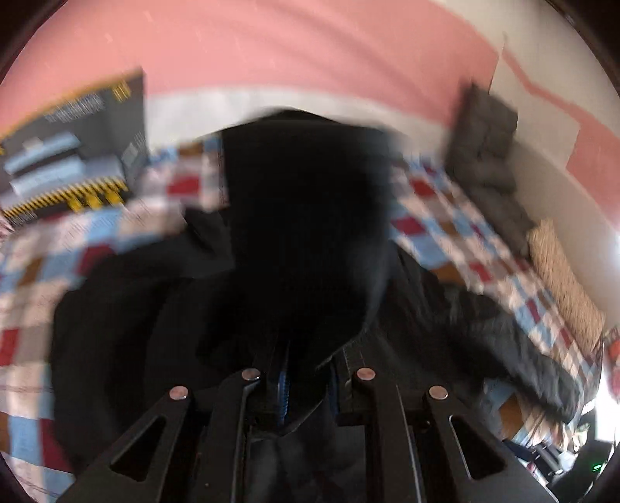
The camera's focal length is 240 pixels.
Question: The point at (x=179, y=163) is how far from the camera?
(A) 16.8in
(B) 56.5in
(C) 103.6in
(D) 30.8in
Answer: (A)

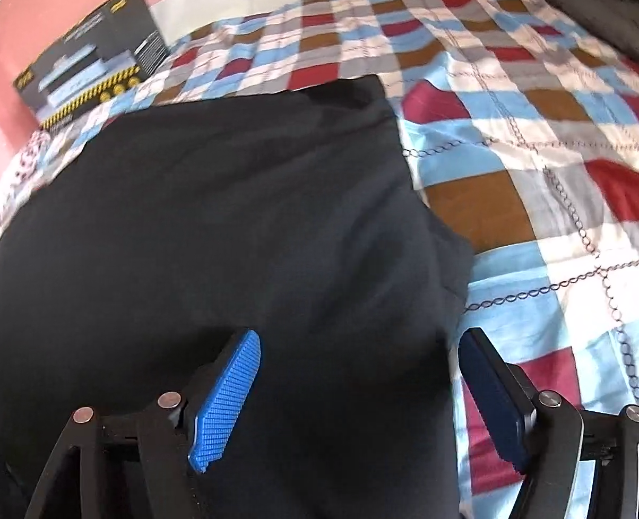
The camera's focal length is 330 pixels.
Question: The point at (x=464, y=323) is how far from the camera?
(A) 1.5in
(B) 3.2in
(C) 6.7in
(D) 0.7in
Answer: (C)

